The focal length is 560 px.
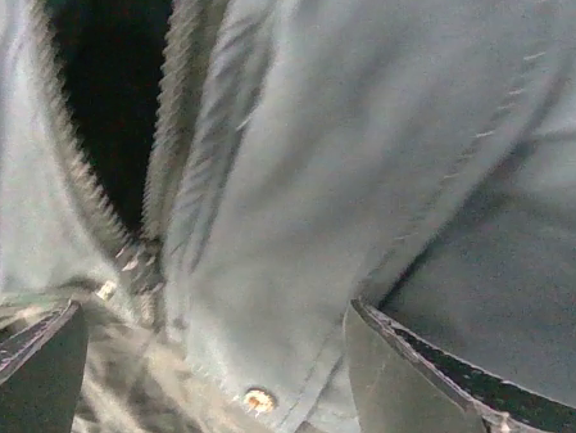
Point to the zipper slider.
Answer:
(131,264)

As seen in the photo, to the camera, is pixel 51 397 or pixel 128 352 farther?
pixel 128 352

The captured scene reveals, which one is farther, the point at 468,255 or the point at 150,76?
the point at 150,76

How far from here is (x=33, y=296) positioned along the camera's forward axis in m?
0.182

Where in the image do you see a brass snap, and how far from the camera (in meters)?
(257, 398), 0.167 meters

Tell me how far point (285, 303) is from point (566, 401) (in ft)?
0.252

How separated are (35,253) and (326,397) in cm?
9.6

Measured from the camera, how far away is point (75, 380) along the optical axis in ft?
0.423

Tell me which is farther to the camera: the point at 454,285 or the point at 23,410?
the point at 454,285

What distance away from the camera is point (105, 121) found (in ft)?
0.625

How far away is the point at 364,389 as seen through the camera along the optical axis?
0.434 feet

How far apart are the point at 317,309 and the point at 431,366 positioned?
5.0cm

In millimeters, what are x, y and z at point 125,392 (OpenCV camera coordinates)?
(-67, 73, 219)

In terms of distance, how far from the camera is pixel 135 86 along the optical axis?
0.608 ft

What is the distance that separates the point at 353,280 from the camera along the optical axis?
0.463ft

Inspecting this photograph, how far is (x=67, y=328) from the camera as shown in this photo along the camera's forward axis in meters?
0.123

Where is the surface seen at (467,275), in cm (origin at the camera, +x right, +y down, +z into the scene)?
(4.5, 1.5, 14.6)

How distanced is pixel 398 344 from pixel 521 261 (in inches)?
1.99

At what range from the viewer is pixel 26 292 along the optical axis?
0.178m
